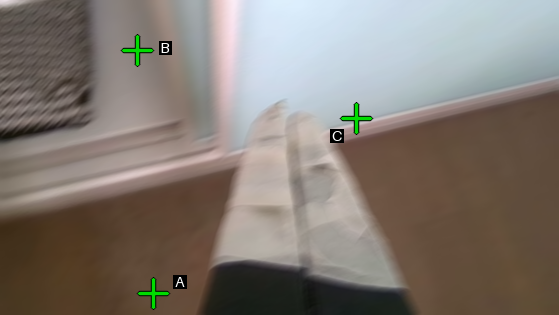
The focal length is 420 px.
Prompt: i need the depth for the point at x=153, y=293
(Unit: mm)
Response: Maybe 842 mm.

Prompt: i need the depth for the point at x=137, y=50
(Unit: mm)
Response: I'd estimate 879 mm.

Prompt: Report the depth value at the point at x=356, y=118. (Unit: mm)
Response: That's 848 mm.

